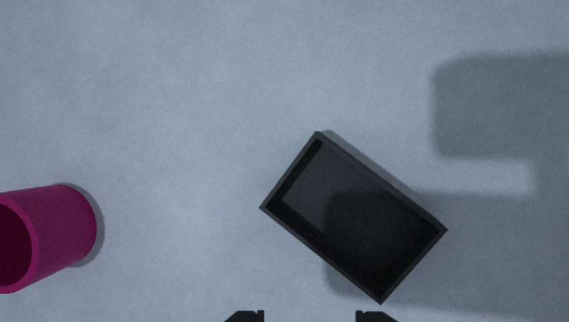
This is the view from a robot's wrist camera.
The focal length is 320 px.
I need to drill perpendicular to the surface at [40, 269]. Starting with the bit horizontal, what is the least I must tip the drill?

0°

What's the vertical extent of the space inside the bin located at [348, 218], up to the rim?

0.020 metres

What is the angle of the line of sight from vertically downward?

12°

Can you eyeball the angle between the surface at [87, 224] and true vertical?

2°

